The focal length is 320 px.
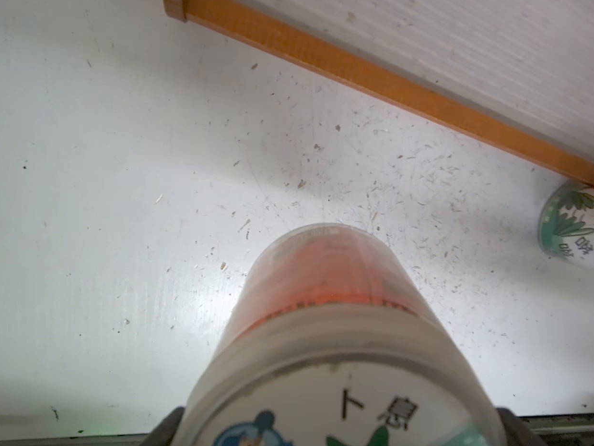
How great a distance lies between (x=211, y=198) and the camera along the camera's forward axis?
0.900 feet

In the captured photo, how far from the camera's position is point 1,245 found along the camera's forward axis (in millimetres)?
259

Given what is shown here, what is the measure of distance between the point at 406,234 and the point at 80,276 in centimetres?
27.7

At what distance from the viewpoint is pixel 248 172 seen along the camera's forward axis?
27.6 centimetres

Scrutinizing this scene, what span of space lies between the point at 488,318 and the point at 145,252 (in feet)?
1.186

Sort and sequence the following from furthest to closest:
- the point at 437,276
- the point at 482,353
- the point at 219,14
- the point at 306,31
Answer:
the point at 482,353 → the point at 437,276 → the point at 306,31 → the point at 219,14

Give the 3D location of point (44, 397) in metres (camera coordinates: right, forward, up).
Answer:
(-0.198, 0.282, -0.132)

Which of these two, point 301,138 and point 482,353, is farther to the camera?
point 482,353

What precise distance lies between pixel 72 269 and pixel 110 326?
51 mm

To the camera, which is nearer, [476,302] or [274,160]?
[274,160]

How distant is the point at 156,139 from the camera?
26.1cm

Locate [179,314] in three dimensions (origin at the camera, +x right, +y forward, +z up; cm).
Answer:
(-9.7, 28.7, -7.4)

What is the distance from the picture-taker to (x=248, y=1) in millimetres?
253

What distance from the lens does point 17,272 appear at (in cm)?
26.3

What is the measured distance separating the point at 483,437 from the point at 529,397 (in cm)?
45.6

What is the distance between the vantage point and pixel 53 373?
0.280m

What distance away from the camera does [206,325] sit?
0.293 meters
